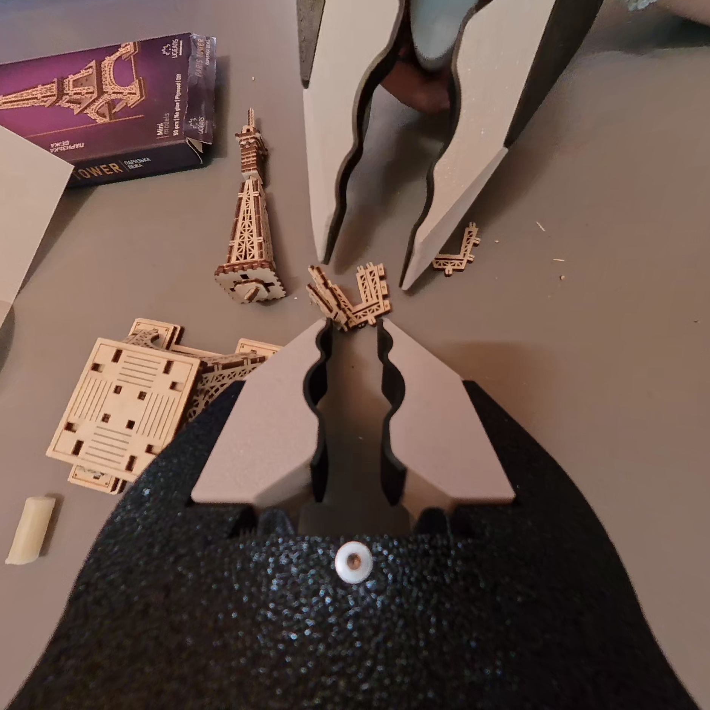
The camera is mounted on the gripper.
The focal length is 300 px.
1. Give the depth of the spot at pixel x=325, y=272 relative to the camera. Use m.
Roughly 0.164 m.
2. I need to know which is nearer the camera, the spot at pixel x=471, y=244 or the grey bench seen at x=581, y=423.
That would be the grey bench seen at x=581, y=423.
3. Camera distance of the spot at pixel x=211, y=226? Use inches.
I'd estimate 7.0 in.
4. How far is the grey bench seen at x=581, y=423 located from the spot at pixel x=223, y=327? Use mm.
Around 178 mm, point to point.
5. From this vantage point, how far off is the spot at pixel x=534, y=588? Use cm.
About 4.7 cm.
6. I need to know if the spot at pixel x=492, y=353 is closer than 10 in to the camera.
Yes.
